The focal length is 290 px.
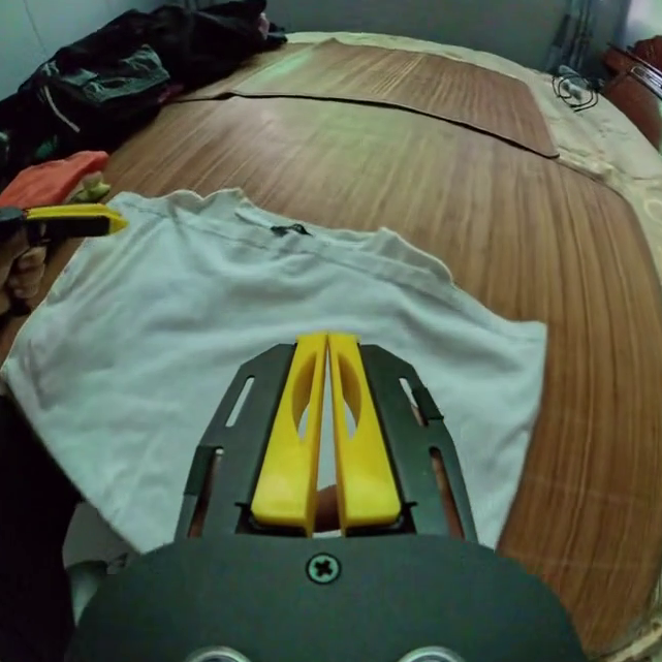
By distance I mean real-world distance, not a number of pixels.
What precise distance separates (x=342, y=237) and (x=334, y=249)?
1.06 inches

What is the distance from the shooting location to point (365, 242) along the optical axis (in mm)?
304

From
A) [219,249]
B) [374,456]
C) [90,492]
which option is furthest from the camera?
[219,249]

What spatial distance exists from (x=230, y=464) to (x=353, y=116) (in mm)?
589

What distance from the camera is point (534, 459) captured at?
0.202m

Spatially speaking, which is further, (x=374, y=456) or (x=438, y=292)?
(x=438, y=292)

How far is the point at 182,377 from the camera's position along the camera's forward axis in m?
0.246

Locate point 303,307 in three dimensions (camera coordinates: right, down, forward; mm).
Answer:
(-26, -23, 270)

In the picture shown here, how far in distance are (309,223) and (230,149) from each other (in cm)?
25.9

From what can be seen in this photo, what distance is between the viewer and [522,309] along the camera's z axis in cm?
27.0

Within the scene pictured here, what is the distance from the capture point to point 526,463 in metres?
0.201

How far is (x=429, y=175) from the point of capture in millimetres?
371

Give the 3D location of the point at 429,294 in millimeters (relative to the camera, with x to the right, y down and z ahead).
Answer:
(92, -35, 261)

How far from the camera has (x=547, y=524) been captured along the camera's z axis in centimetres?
17.2

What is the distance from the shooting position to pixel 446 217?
0.331 m

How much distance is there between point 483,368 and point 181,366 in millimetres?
279

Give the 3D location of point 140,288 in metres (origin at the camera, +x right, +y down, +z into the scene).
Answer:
(-0.221, -0.052, 0.293)

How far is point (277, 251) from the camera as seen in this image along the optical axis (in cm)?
29.9

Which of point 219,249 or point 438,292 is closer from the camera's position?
point 438,292

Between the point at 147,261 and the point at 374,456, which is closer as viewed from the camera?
the point at 374,456

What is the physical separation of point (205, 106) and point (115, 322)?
0.596 metres

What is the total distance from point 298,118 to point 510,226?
420mm

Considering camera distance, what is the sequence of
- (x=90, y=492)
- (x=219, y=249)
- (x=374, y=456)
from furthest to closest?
1. (x=219, y=249)
2. (x=90, y=492)
3. (x=374, y=456)
